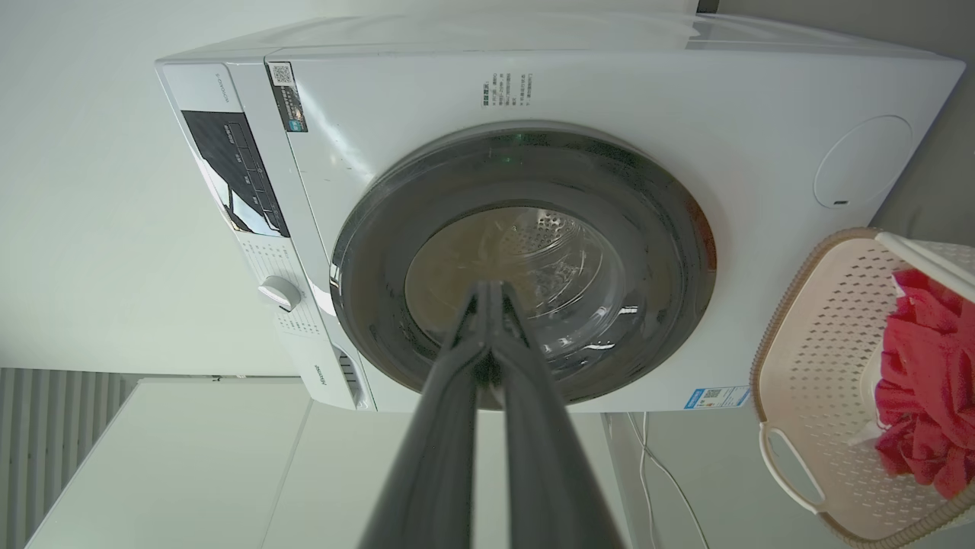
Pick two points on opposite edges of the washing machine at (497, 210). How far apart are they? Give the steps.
Real size ~ 81.5 cm
Opposite edges: (217, 210), (874, 212)
Apparent size = sqrt((874 - 217)**2 + (212 - 210)**2) = 657 px
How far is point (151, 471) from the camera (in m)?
1.264
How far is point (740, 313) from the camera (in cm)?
56.1
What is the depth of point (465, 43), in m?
0.370
